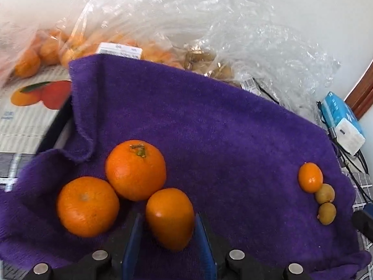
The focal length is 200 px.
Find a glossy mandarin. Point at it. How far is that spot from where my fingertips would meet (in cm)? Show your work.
Where the fingertips would meet: pixel (167, 218), depth ≈ 13.1 cm
Glossy mandarin: pixel (170, 219), depth ≈ 10.9 cm
Ahead = object depth − fingertip depth = 10.9 − 13.1 = -2.2 cm
Right of the fingertips ≈ 0.2 cm
Down from the fingertips ≈ -0.6 cm
Total distance = √(ahead² + right² + down²) = √((-2.2)² + 0.2² + (-0.6)²) = 2.3 cm
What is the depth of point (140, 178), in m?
0.12
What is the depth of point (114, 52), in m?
0.20
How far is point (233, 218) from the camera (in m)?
0.16
